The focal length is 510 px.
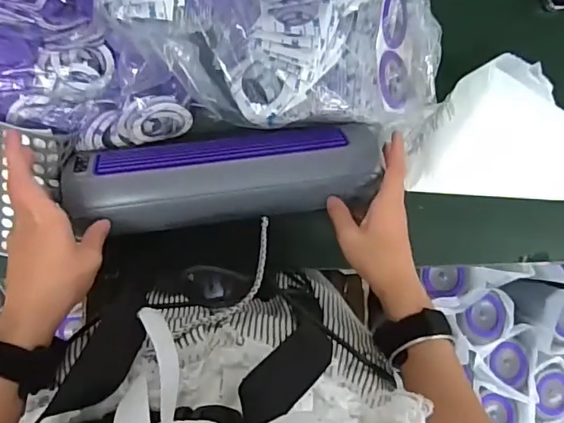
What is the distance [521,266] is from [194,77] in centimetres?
54.0

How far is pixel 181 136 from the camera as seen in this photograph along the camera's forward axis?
1.802ft

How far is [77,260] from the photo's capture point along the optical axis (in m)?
0.40

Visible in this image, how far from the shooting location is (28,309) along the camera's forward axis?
1.224 feet

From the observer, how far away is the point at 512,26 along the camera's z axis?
0.63 metres

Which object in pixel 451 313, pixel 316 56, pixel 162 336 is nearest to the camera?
pixel 162 336

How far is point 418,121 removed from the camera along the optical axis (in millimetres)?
580

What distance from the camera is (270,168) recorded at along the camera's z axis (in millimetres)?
522

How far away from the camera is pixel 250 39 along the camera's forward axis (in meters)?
0.49

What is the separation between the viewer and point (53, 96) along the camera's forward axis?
1.629 ft

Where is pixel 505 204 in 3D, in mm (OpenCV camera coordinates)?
(278, -9, 644)

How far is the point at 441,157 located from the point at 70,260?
1.252ft

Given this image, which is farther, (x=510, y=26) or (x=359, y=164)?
(x=510, y=26)

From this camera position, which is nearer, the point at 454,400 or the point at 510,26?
the point at 454,400

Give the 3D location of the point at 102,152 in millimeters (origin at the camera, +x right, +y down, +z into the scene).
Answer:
(-182, -60, 517)

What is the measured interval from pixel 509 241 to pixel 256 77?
37.5 centimetres

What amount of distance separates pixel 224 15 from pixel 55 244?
27.5 cm

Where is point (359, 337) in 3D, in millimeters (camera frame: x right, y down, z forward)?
(83, 135, 551)

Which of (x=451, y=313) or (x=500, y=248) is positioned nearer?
(x=500, y=248)

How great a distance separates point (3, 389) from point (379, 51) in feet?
1.45

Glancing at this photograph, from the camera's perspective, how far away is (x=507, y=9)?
627mm

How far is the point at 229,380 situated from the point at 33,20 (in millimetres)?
395

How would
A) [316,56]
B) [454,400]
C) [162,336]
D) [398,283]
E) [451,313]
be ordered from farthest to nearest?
1. [451,313]
2. [316,56]
3. [398,283]
4. [454,400]
5. [162,336]
